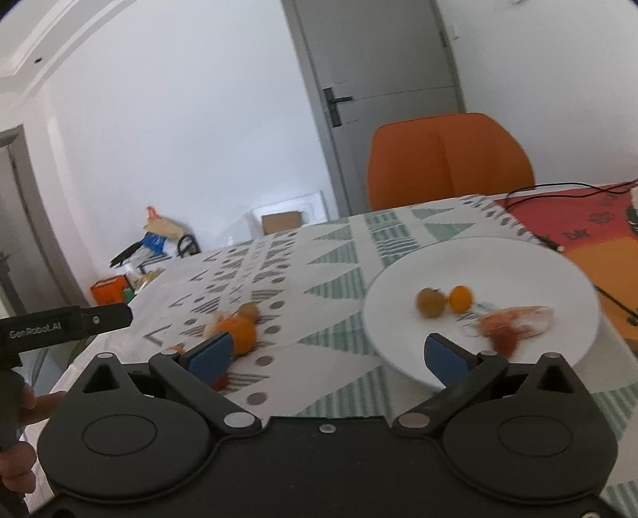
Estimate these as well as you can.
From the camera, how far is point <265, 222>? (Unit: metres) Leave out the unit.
1.82
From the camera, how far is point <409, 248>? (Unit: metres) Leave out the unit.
0.40
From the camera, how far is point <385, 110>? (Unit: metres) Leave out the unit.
1.52
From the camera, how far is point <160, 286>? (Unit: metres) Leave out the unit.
0.52
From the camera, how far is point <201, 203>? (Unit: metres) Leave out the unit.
1.84
